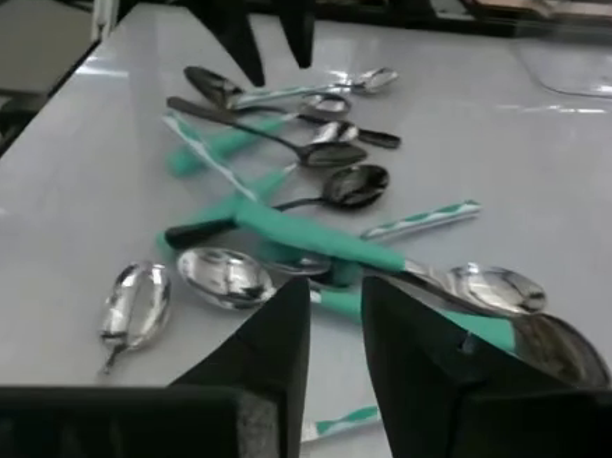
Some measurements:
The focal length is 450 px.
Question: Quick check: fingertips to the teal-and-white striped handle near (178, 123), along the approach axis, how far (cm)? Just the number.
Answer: 24.9

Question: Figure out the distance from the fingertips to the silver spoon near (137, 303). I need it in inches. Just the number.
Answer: 6.5

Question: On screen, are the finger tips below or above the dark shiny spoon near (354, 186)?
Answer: below

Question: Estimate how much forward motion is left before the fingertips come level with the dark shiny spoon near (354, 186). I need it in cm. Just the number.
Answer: 22.0

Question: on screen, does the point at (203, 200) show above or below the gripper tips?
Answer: above

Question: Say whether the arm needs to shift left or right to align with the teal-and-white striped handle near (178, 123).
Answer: left

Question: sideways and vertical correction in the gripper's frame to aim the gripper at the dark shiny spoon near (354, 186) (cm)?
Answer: 3.5 to the right, then 4.0 down

